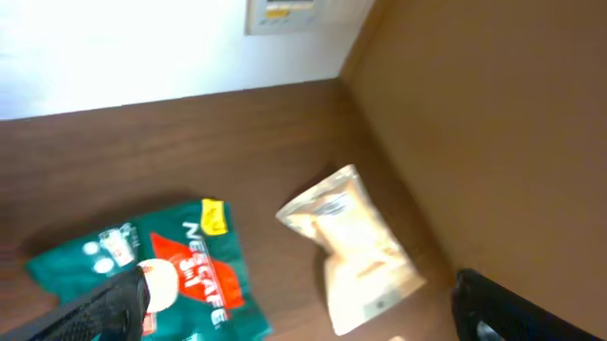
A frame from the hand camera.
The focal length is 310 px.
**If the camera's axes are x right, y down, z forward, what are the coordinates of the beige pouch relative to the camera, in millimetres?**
[86, 128, 478]

